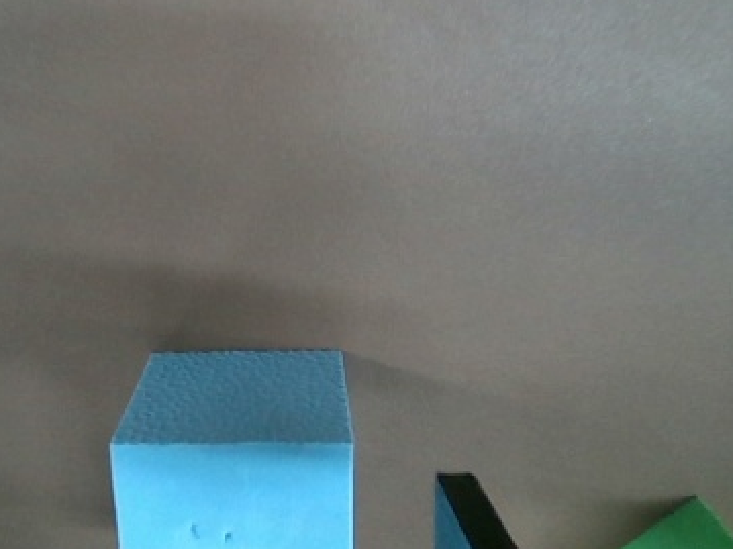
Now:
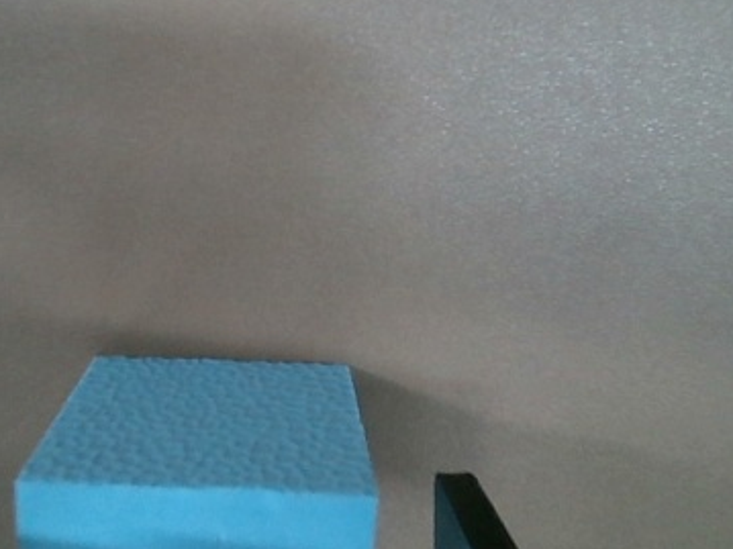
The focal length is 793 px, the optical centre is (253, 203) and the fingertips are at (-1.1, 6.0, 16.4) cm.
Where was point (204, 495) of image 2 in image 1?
[237, 448]
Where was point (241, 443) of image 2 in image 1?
[262, 412]
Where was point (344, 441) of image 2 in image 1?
[333, 407]
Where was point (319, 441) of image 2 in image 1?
[316, 408]
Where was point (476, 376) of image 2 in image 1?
[439, 351]
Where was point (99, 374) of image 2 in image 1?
[156, 367]
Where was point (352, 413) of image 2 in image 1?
[341, 386]
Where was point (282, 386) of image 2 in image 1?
[291, 369]
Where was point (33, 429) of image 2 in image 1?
[113, 409]
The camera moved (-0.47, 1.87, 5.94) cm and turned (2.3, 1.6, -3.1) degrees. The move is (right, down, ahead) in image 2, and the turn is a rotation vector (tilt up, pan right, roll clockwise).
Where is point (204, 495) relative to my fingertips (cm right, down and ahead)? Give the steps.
Same point in image 1: (237, 448)
Lens distortion: small
With the camera's turn undone = (237, 448) rotated by (-2.3, -1.6, 3.1) degrees = (200, 482)
Disparity in y = 482 - 495 = -13 px
Pixels from centre = 482 - 203 = 279 px
Depth = (focal length * move down - pixels from centre * move ahead) / disparity = (793 * 1.87 - 279 * 5.94) / (-13) = (1482.91 - 1657.26) / (-13) = -174.35 / (-13) = 13.4 cm
Right of the camera = (x - centre x) * depth / focal length = (204 - 253) * 13.4 / 793 = -0.8 cm
Down from the camera = (y - centre y) * depth / focal length = (495 - 203) * 13.4 / 793 = 4.9 cm
From the fingertips = (right, down, depth) - fingertips = (-0.8, 4.9, 13.4) - (-1.1, 6.0, 16.4) = (0.3, -1.1, -3.0) cm
Between the fingers? maybe
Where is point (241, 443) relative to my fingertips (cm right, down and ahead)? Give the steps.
Same point in image 1: (262, 412)
Lens distortion: small, but the parallax is too slight for a reliable depth
Estimated depth: about 14.6 cm
Right of the camera = (x - centre x) * depth / focal length = (241 - 253) * 14.6 / 793 = -0.2 cm
Down from the camera = (y - centre y) * depth / focal length = (443 - 203) * 14.6 / 793 = 4.4 cm
From the fingertips = (right, down, depth) - fingertips = (-0.2, 4.4, 14.6) - (-1.1, 6.0, 16.4) = (0.9, -1.6, -1.8) cm
Between the fingers? maybe
